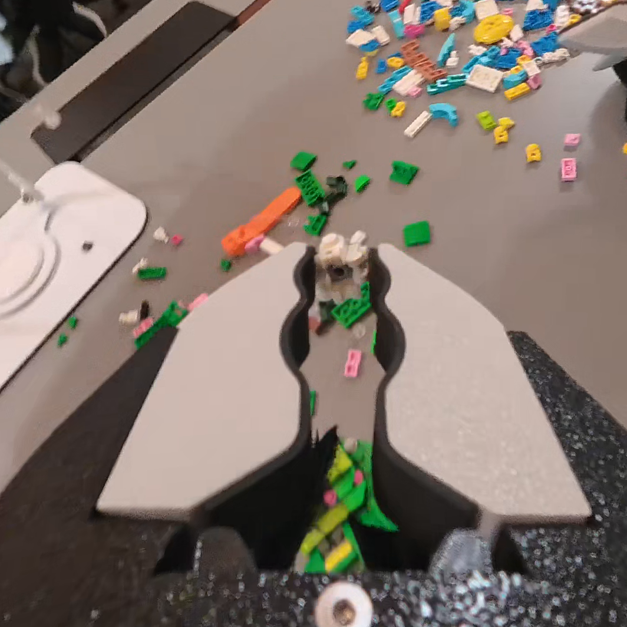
(1) Which is the far one, the white stand at pixel (16, 288) or the point at (207, 354)?
Solution: white stand at pixel (16, 288)
(2) How far away from the viewer does the orange brick separator at pixel (262, 221) sit? Answer in cm. Number only.
Solution: 36.3
(3) checking depth order, the point at (222, 104) or the point at (207, 402) nearer the camera?
Solution: point at (207, 402)
(4) I need the actual distance from the point at (168, 449) to the orange brick separator at pixel (262, 221), not the on-screen one. Answer in cm. Number only.
Solution: 30.3
(5) More than 70 centimeters between the camera and the point at (105, 312)?
Solution: No.
(6) Going by depth from the camera, is the point at (291, 104) the nearer one relative to the point at (279, 471)?
Solution: No.
(7) Could you estimate how far the point at (168, 449) is from the camera? Answer in cm. Number only.
Solution: 7.4
(8) How much distance lies between the white stand at pixel (16, 288) and the point at (291, 104), point to point? Answer in cm. Number only.
Solution: 28.5
